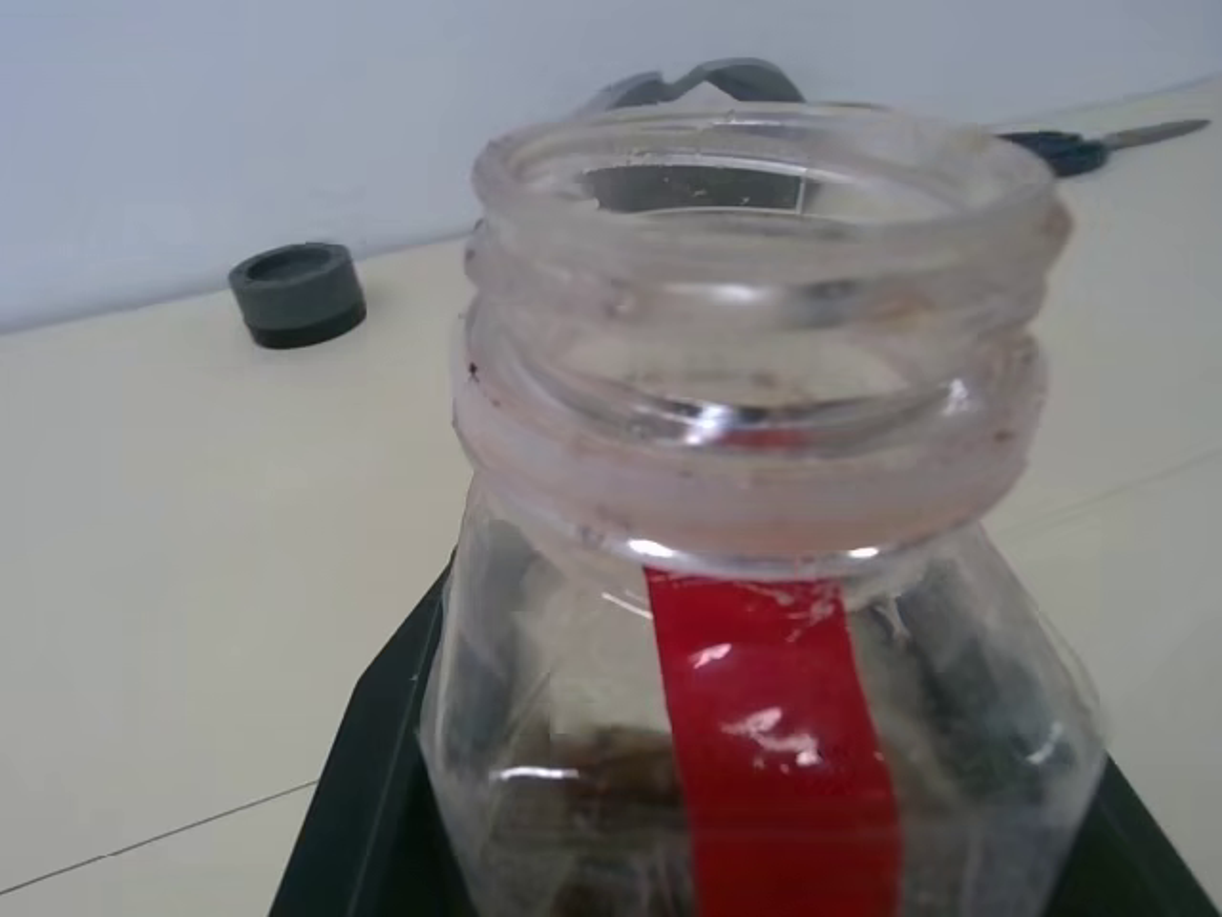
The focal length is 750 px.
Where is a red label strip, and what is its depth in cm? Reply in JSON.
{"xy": [757, 830], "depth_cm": 6.2}
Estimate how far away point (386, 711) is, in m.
0.073
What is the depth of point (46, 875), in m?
0.183
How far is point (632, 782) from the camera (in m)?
0.064
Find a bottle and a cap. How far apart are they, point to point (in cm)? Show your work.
Bottle: at (631, 740), depth ≈ 7.0 cm
Cap: at (298, 295), depth ≈ 40.1 cm
Offset across the image ≈ 20.6 cm
Depth offset = 40.1 - 7.0 = 33.1 cm
Distance = √(offset across the image² + depth offset²) = √(20.6² + 33.1²) = 39.0 cm
